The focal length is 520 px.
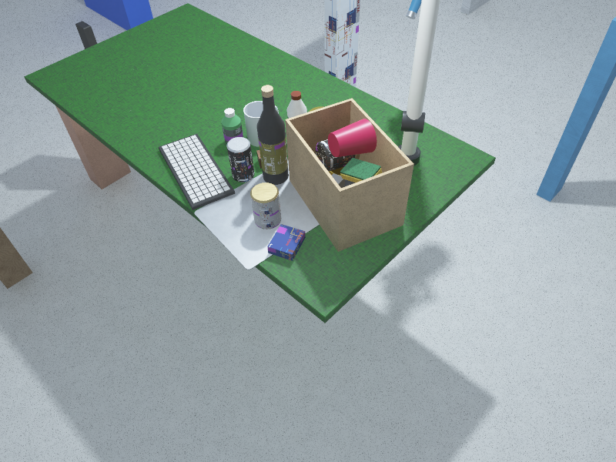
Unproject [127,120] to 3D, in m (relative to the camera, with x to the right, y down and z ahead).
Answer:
(-0.604, -0.370, 1.737)

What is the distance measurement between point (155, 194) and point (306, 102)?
1.290 m

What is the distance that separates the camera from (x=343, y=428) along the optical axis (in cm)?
192.3

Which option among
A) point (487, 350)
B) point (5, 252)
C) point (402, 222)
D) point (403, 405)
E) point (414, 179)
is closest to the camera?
point (402, 222)

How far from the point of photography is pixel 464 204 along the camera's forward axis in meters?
2.647

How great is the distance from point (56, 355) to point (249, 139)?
1.286 m

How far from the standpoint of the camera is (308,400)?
199.5 centimetres

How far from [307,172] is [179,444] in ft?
3.890

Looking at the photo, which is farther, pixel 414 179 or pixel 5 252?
pixel 5 252

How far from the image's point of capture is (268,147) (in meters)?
1.408

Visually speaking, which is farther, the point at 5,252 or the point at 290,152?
the point at 5,252

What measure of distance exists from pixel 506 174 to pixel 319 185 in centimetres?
182.1

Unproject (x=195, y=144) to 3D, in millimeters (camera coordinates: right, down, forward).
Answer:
(-349, -270, 1616)

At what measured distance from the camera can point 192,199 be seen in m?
1.464

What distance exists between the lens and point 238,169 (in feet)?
4.851

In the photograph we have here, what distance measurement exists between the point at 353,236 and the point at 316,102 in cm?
64.5

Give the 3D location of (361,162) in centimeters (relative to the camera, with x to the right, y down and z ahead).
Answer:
(13.6, -17.3, 132.1)

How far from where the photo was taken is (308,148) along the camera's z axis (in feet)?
4.198

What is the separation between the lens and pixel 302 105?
5.006 feet

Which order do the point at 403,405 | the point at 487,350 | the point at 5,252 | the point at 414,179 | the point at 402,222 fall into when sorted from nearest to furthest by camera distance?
the point at 402,222, the point at 414,179, the point at 403,405, the point at 487,350, the point at 5,252

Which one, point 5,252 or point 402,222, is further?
point 5,252

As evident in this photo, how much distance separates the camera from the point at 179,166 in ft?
5.101

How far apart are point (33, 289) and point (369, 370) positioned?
1.554 metres
